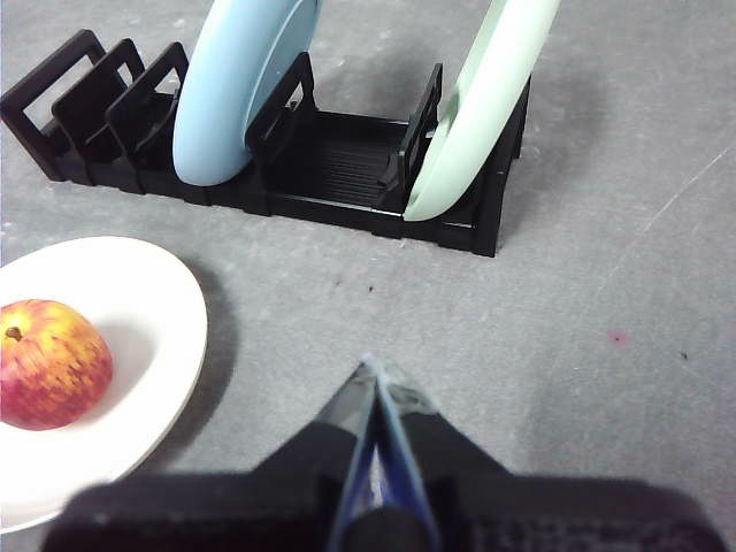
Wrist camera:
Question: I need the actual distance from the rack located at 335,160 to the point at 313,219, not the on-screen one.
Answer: 6.7 centimetres.

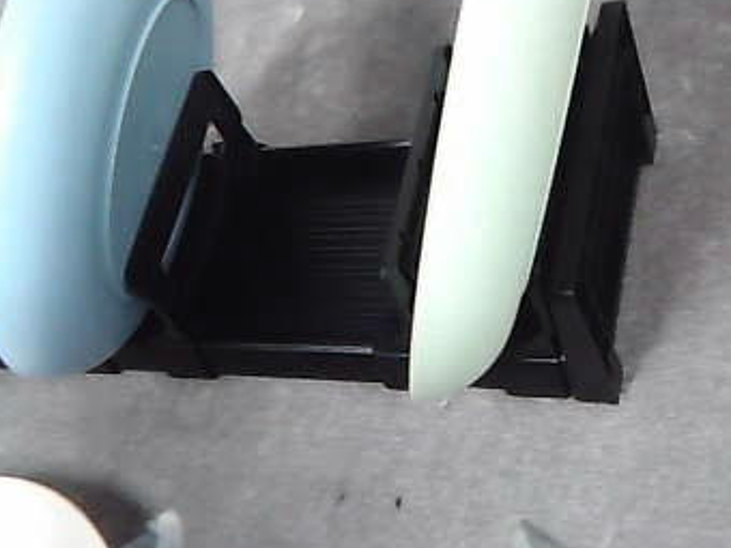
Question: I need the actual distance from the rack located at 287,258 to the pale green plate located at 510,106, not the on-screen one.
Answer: 22.9 centimetres.

